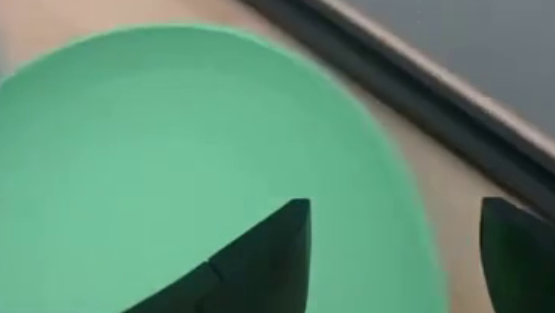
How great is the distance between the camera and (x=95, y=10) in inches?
11.46

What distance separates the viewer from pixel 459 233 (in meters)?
0.205

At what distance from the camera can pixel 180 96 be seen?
0.231 m

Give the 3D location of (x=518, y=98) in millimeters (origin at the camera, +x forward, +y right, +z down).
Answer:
(899, 459, -110)

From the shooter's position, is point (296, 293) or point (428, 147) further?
point (428, 147)

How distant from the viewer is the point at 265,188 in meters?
0.226

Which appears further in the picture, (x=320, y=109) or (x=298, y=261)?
(x=320, y=109)

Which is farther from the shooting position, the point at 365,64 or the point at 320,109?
the point at 365,64

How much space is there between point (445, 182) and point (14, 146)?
19.9cm

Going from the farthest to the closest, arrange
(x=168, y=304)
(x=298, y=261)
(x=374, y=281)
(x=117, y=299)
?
(x=117, y=299) → (x=374, y=281) → (x=298, y=261) → (x=168, y=304)

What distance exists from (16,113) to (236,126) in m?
0.101

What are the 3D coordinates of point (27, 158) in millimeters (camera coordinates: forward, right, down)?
(255, -118, 1)

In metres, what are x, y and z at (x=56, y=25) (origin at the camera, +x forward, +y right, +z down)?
(0.296, -0.123, -0.074)

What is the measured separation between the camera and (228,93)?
221 mm

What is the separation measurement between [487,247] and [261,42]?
13.5 cm

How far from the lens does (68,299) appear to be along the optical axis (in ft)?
0.814

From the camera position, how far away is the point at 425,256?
170mm

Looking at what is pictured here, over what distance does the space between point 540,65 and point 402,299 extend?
0.883 m

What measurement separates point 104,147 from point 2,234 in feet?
0.219

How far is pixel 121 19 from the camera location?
285 mm

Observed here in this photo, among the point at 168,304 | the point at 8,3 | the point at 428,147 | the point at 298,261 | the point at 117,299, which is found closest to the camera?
the point at 168,304

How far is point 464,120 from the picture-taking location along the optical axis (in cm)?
20.2

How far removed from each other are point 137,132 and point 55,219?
2.42 inches
